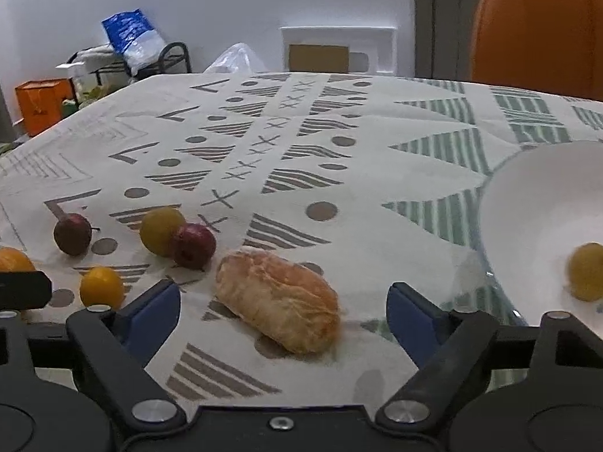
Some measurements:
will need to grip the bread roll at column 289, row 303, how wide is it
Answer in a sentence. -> It measures about 3.4 cm.
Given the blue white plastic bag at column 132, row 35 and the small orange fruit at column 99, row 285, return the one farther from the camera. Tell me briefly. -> The blue white plastic bag, I'd say.
